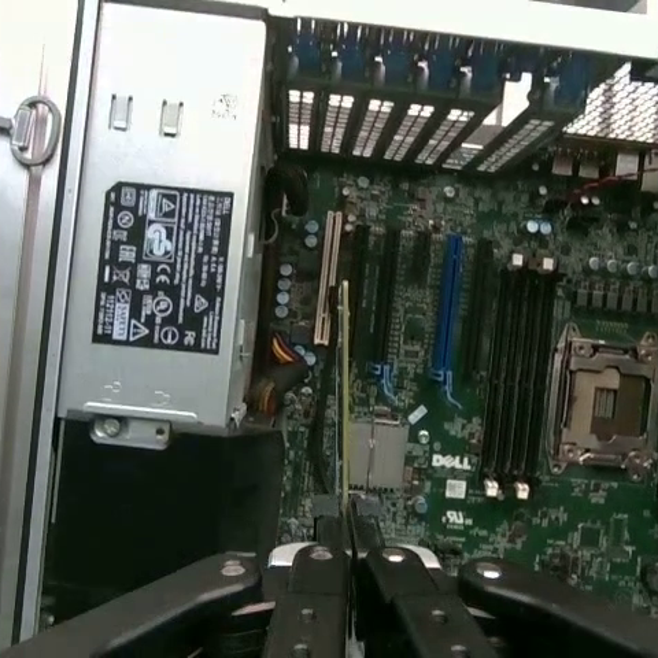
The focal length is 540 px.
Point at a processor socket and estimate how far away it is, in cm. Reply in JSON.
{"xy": [605, 383], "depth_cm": 36.0}
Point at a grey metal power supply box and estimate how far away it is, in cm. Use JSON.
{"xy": [161, 329], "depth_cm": 21.2}
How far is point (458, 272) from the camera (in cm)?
35.1
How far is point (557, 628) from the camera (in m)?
0.084
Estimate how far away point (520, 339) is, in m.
0.359
